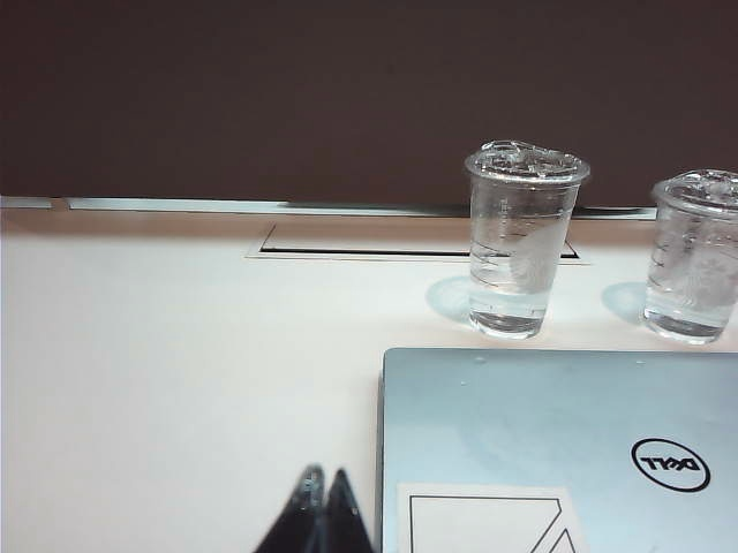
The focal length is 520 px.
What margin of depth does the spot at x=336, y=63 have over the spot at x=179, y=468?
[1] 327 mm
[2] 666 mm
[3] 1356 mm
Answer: 1
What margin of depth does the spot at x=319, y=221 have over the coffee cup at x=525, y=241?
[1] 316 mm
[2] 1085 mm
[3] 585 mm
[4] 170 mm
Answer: 1
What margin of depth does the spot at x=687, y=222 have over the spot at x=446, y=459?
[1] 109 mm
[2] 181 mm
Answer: 1
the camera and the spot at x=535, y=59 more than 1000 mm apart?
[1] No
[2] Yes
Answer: 1
